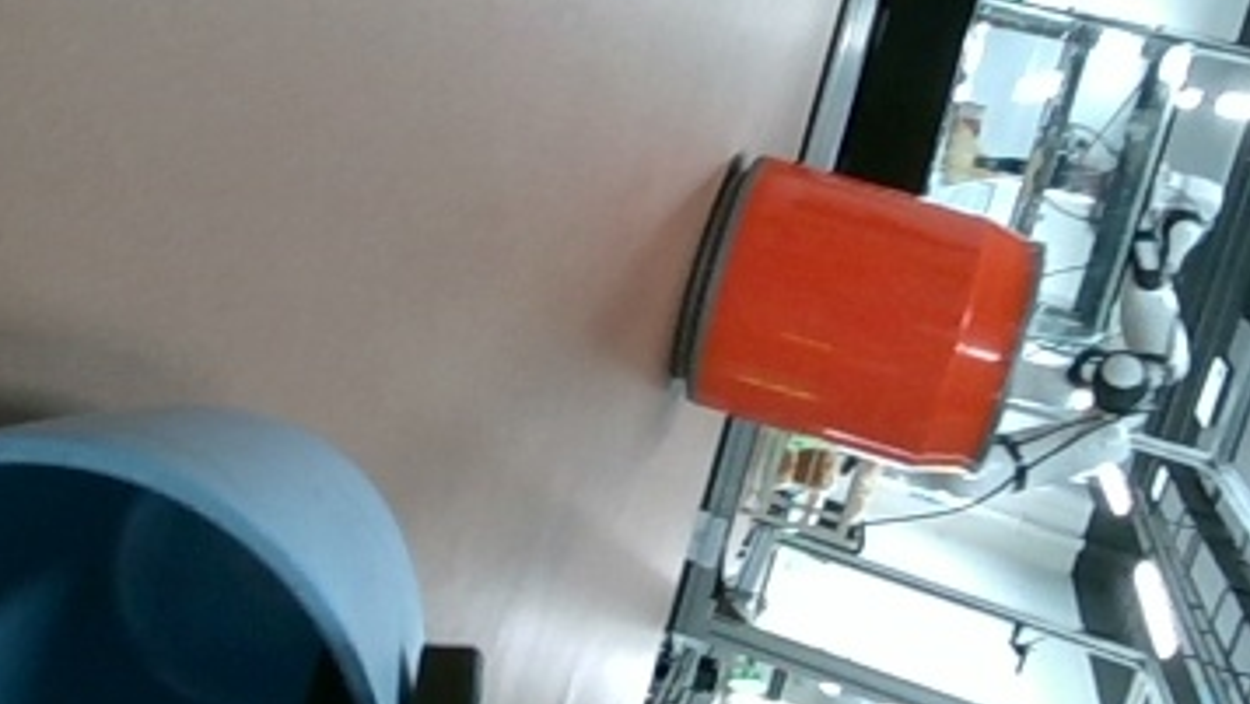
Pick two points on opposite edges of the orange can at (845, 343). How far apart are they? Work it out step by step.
True span ≈ 16.9 cm
Opposite edges: (817, 437), (893, 189)
Apparent span = √((893 − 817)² + (437 − 189)²) = 259 px
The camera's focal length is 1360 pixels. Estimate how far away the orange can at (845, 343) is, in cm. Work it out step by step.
Depth = focal length × true span ÷ apparent span = 1360 × 16.9 ÷ 259 = 88.7 cm
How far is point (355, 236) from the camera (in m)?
0.326
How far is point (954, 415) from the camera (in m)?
0.838
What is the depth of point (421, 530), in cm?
45.1
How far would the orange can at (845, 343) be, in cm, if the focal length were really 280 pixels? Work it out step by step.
Depth = focal length × true span ÷ apparent span = 280 × 16.9 ÷ 259 = 18.3 cm
